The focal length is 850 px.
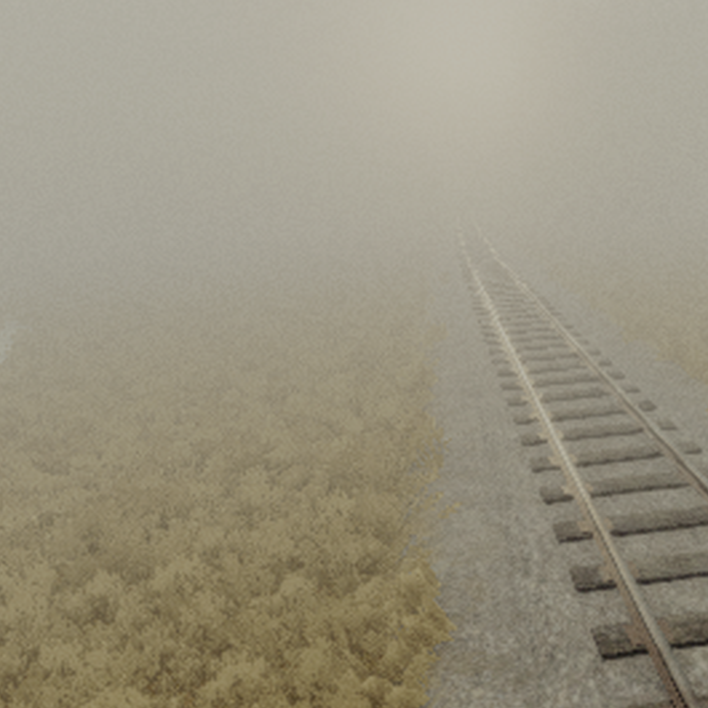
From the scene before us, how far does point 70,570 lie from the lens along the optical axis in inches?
463

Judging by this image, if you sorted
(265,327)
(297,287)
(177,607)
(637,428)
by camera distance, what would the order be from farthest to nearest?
1. (297,287)
2. (265,327)
3. (637,428)
4. (177,607)

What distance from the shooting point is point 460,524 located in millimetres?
11114

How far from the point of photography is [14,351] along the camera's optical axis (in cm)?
3062

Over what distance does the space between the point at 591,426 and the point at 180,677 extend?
24.3ft

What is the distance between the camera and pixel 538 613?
849cm

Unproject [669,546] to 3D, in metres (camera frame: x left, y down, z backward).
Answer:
(-3.53, 2.14, -9.20)

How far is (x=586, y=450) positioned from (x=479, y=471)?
1.65 meters

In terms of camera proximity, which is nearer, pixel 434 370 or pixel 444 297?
pixel 434 370

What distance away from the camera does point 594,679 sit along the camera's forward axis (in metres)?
7.11

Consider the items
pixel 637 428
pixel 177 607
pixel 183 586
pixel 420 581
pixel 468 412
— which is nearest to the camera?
pixel 420 581

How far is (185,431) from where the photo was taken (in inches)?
719

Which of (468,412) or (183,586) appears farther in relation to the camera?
(468,412)

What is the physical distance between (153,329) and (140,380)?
9.63 meters

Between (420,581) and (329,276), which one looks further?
(329,276)

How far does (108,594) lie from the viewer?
1139 cm

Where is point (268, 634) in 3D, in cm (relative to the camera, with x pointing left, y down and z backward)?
(76, 286, -953)

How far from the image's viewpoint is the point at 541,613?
8.46 meters

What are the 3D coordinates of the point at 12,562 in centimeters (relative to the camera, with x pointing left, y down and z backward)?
(420, 261, -1253)

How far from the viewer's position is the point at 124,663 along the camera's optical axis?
9133mm

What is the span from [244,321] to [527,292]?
986 centimetres
